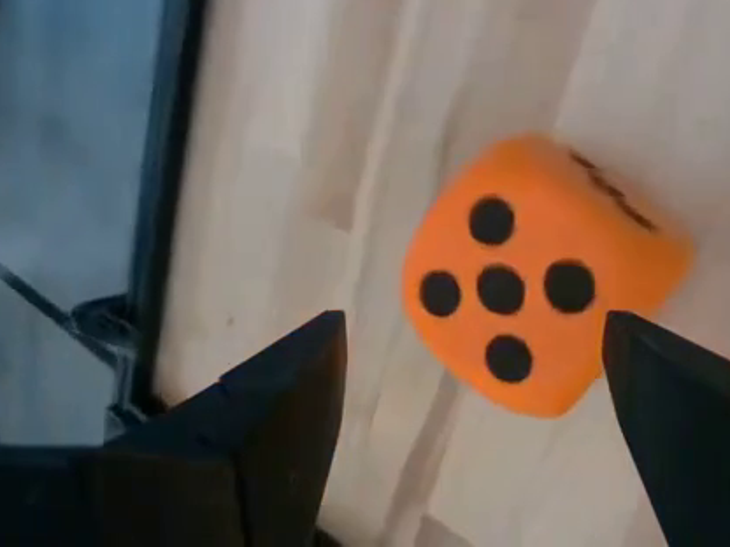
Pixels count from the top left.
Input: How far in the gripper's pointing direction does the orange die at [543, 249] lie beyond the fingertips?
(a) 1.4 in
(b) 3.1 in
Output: b
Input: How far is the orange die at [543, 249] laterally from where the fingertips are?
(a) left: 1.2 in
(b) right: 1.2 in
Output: b
